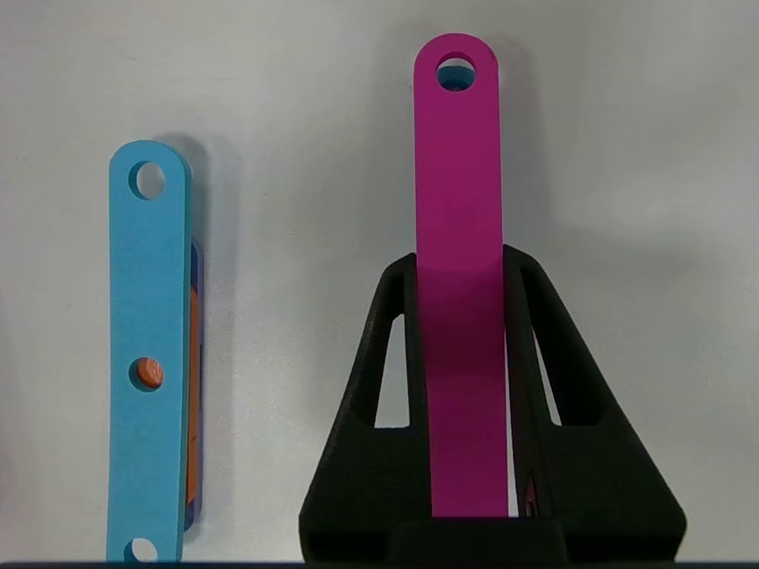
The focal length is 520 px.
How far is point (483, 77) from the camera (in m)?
0.117
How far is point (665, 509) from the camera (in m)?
0.072
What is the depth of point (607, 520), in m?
0.071
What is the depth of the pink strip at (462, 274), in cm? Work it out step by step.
Real span ≈ 2.0 cm
Endpoints: (417, 276), (503, 274)
Span in pixels = √((503 − 417)² + (276 − 274)²) = 86 px
Depth = focal length × real span / span in pixels = 520 × 2.0 / 86 = 12.1 cm
